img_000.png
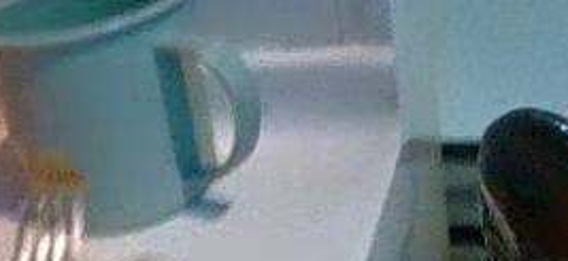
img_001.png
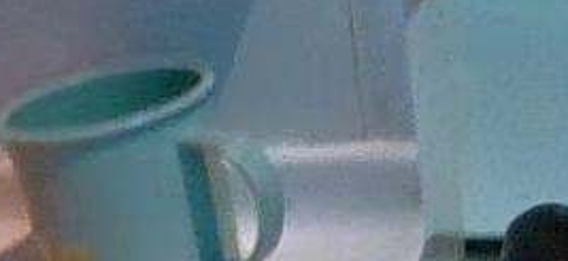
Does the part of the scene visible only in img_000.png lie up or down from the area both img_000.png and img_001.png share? down
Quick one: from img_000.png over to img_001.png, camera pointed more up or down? up
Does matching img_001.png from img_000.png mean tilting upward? yes
